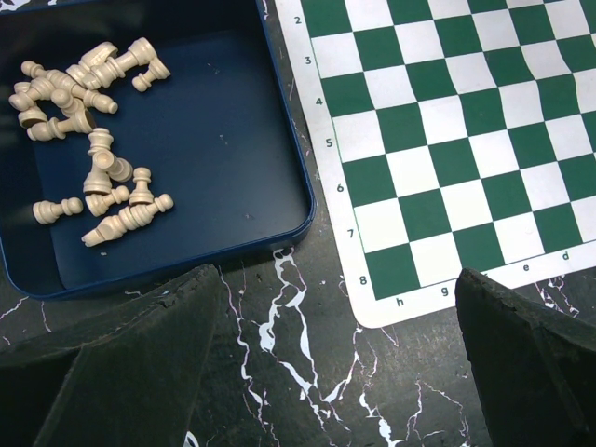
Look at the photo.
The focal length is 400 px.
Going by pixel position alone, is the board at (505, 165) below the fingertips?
no

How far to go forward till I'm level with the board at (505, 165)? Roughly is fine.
0.18 meters

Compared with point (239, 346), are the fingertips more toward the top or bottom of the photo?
top

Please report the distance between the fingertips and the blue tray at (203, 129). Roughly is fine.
0.22 meters

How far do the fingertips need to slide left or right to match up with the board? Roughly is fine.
0.14 meters right

